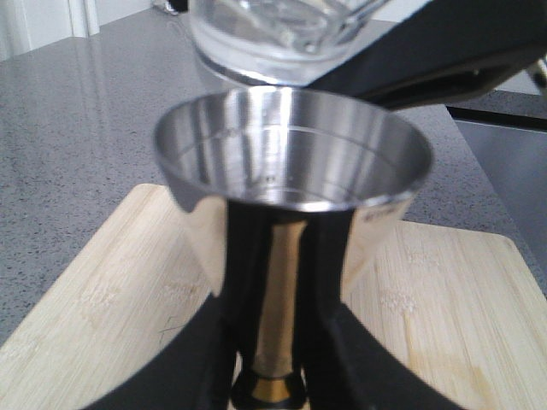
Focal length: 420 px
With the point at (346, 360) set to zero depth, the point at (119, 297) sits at 143 millimeters.
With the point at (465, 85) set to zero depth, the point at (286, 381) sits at -26 millimeters.
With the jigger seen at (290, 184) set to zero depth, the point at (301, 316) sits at -22 millimeters.
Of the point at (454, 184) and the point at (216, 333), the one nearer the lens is the point at (216, 333).
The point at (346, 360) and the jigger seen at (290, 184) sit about 38 millimeters from each other.
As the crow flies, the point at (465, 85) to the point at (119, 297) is 191 millimeters.
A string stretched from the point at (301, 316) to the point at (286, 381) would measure 29 millimeters.
